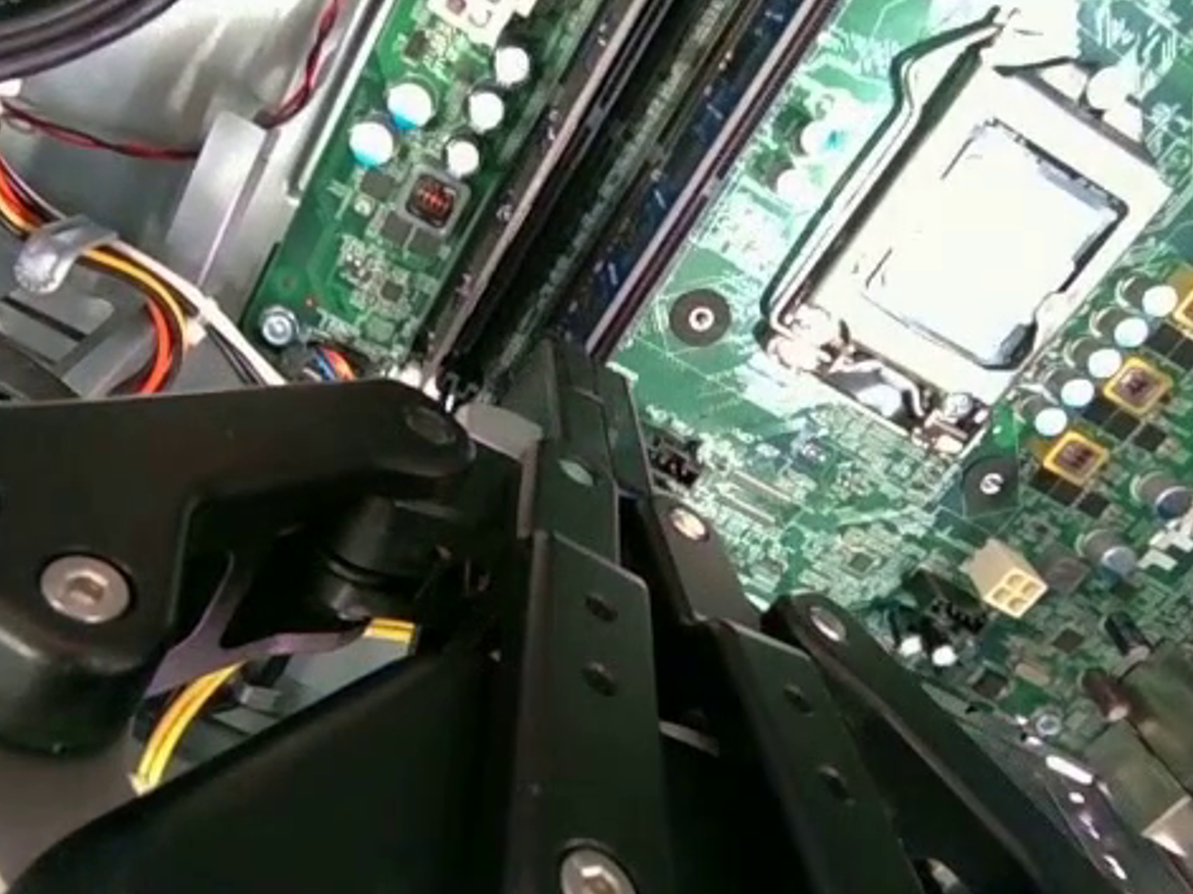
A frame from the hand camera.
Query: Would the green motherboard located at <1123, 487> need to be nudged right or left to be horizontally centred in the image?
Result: left
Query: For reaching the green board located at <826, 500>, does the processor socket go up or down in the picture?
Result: down
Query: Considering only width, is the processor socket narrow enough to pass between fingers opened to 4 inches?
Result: yep
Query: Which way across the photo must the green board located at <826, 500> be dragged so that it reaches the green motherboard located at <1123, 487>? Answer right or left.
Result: right
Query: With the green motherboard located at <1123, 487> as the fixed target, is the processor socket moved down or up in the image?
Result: down
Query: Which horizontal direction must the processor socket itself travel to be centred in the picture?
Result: left
